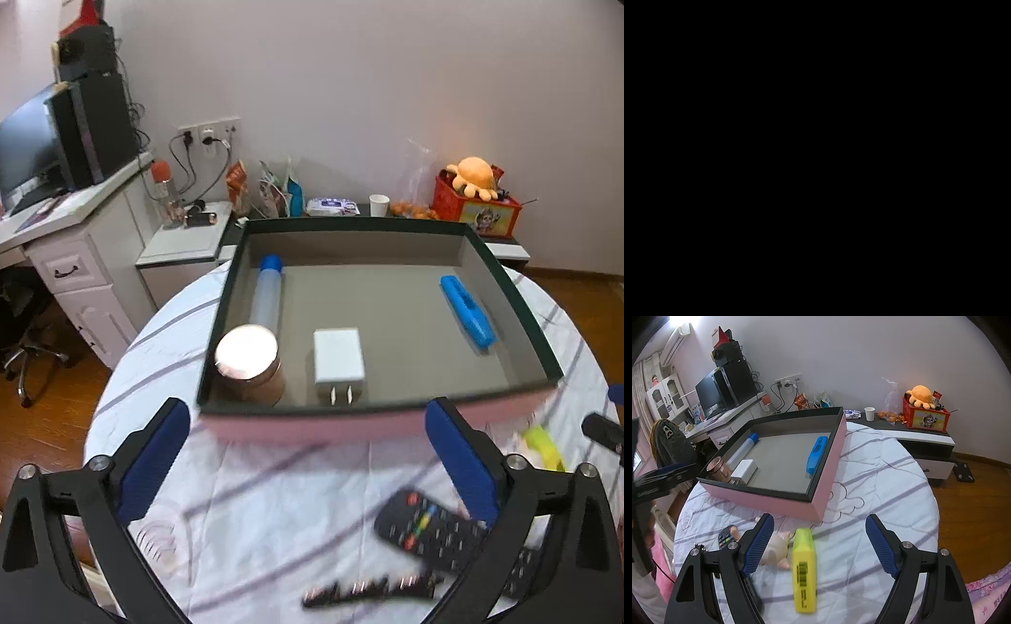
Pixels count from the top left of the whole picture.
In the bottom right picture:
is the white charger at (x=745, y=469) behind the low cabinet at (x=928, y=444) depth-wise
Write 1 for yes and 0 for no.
0
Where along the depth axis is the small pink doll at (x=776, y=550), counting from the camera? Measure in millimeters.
142mm
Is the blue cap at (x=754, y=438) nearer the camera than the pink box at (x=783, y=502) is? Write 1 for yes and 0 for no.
0
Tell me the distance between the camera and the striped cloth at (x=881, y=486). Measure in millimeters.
197mm
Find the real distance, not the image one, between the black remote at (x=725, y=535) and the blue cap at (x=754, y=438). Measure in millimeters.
267mm
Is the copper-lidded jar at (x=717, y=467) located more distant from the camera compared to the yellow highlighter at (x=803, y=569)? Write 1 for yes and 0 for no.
1
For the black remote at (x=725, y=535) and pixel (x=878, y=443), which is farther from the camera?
pixel (x=878, y=443)
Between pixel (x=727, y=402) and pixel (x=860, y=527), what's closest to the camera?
pixel (x=860, y=527)
